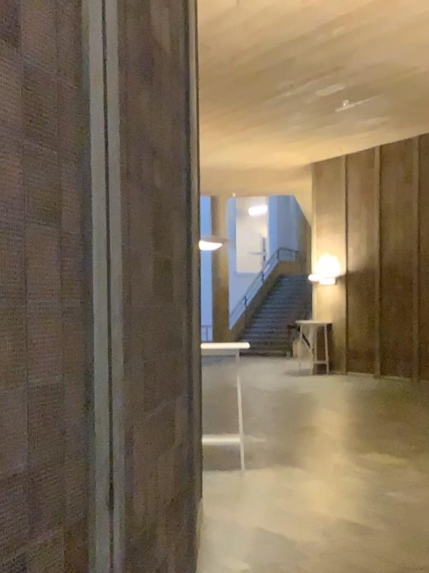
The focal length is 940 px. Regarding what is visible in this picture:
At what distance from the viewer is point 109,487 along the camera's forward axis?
11.5 ft

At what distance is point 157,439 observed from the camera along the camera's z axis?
15.1 ft

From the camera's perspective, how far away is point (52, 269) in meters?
3.11

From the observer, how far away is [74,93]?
10.8 feet

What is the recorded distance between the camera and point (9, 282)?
2.78 metres

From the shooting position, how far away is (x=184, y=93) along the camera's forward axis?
192 inches

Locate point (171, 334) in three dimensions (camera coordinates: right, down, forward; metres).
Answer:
(-0.22, 0.24, 4.73)

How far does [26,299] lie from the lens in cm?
290

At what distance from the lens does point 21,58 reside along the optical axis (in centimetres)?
291

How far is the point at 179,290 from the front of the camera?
4.81 metres

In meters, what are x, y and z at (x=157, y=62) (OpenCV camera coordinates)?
(-0.28, -1.09, 4.69)
